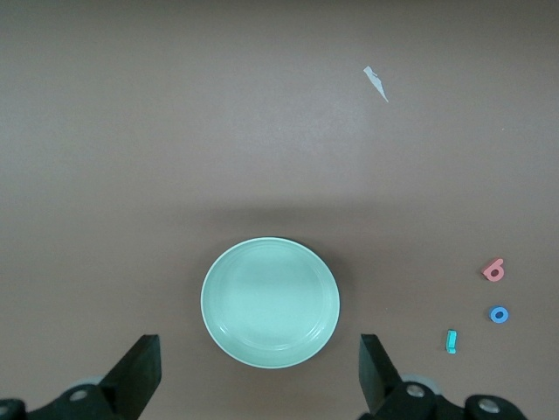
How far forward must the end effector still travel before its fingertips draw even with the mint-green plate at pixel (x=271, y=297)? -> Approximately 32.9 cm.
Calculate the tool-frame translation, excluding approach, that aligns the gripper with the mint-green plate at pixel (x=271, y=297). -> Left: 0.7 cm and down: 9.1 cm.
